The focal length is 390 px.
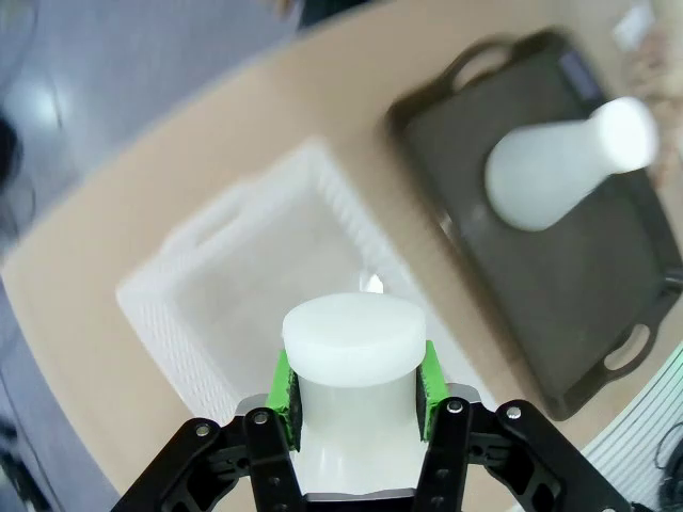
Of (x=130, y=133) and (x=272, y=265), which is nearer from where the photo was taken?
(x=272, y=265)

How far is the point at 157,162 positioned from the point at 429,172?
28.1 cm

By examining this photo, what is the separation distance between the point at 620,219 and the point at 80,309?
0.643 meters

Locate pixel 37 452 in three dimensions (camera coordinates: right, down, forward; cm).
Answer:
(-126.6, 80.1, 110.5)

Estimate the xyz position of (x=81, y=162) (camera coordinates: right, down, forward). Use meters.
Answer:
(-1.009, -0.383, 1.235)

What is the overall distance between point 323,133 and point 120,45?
1433mm

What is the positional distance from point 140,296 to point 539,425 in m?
0.315

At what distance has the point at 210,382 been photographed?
341 mm

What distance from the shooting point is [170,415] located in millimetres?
361

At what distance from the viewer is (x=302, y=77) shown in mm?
370

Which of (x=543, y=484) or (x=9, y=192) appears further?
(x=9, y=192)

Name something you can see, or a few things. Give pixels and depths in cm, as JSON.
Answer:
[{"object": "tray", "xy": [598, 309], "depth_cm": 38.6}]

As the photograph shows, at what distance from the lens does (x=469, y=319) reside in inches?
14.94

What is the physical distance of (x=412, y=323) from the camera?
0.127 meters

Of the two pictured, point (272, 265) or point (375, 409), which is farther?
point (272, 265)

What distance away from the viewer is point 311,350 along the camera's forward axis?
0.389 feet

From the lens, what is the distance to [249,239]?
0.367 metres

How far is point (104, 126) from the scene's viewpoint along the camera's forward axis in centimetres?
123.7
